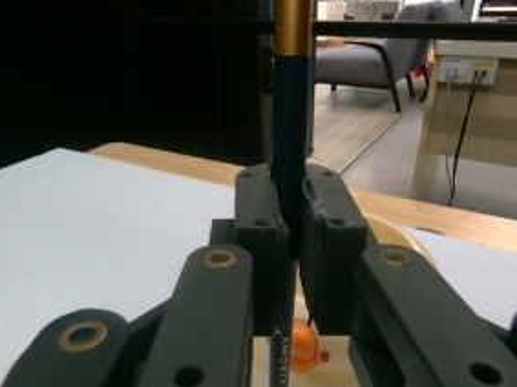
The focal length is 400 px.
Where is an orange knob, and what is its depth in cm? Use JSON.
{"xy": [302, 344], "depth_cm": 15.4}
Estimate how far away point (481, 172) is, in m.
2.09
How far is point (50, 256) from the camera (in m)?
0.37
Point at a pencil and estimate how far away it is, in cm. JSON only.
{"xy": [293, 159], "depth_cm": 8.4}
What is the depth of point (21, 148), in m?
1.23
